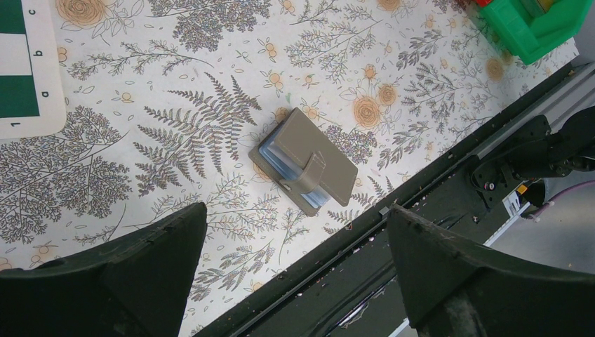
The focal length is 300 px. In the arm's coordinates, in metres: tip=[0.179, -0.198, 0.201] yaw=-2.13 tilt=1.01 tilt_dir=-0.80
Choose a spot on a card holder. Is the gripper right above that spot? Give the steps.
Card holder: pixel (296, 154)
Where the gripper would land: (233, 203)
Error right in the picture ~ 0.055 m
Error up in the picture ~ 0.050 m
Picture right, in the arm's axes = (cos(yaw), sin(yaw)) = (cos(-2.13), sin(-2.13)) = (-0.531, -0.848)
Picture up, in the arm's axes = (-sin(yaw), cos(yaw)) = (0.848, -0.531)
Move = error right * picture right + error up * picture up = 0.055 * (-0.531, -0.848) + 0.050 * (0.848, -0.531) = (0.013, -0.073) m
New position = tip + move = (0.179, -0.198) + (0.013, -0.073) = (0.192, -0.271) m
Distance to move = sqrt(0.013**2 + (-0.073)**2) = 0.074 m
Lined up (within 0.02 m)? 0.074 >= 0.02, so no
